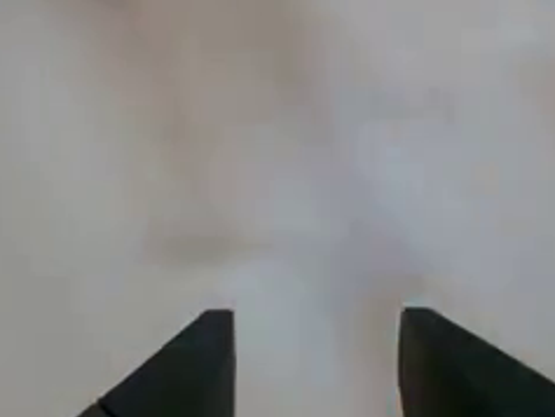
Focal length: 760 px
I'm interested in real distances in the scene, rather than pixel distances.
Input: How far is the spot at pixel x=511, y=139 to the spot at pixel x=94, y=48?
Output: 0.154 meters
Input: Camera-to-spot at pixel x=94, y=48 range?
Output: 0.274 meters
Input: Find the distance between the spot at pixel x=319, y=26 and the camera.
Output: 0.282 meters
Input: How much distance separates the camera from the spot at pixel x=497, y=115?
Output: 0.280 meters
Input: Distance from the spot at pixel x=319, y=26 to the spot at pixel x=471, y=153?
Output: 0.072 meters
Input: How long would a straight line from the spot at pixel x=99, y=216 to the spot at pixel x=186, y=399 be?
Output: 0.195 meters
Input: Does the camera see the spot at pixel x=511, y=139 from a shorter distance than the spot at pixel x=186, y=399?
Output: no
